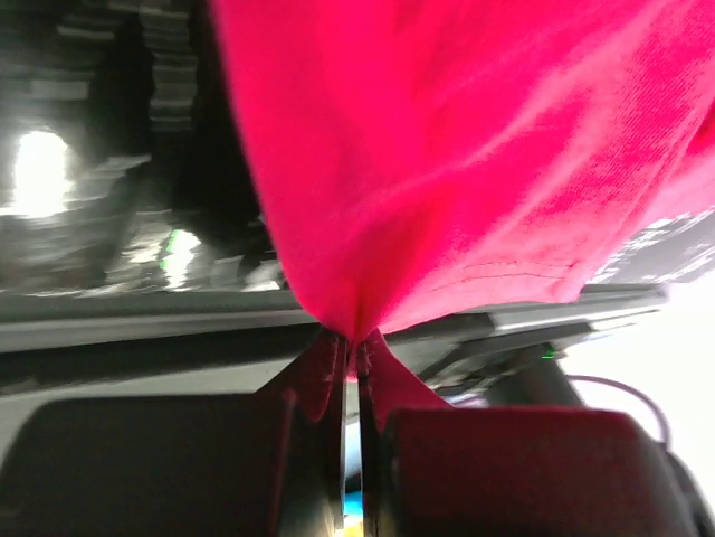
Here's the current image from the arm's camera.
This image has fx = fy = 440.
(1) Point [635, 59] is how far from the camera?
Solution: 9.3 centimetres
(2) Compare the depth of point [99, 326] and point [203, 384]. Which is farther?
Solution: Point [203, 384]
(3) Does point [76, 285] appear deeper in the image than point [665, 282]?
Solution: No
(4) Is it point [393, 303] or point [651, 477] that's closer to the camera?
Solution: Point [651, 477]
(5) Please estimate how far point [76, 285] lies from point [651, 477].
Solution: 9.6 centimetres
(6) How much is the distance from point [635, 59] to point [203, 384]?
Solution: 15.2 centimetres
